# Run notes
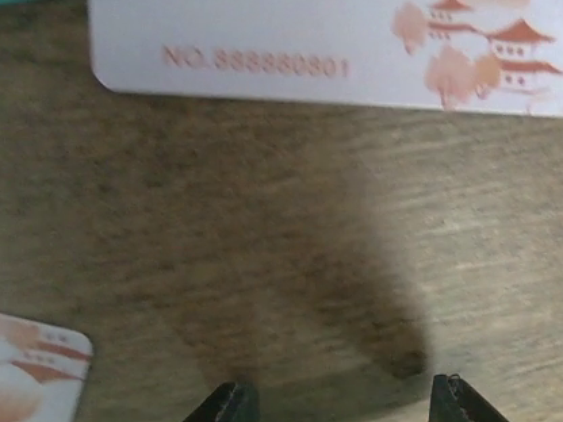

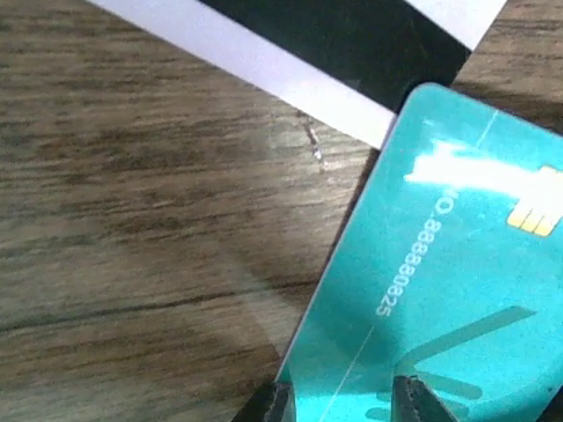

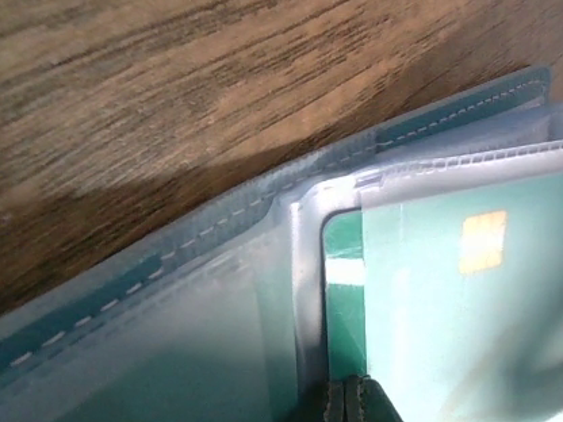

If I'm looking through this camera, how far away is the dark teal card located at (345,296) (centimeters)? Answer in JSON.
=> {"answer_cm": 8.2}
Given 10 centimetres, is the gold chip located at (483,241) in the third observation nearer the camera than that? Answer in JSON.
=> {"answer": true}
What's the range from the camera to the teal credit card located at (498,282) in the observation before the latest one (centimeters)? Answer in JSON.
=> {"answer_cm": 8.6}
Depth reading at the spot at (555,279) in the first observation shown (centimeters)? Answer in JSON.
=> {"answer_cm": 9.4}
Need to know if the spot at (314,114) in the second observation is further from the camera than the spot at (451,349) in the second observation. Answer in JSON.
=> {"answer": false}
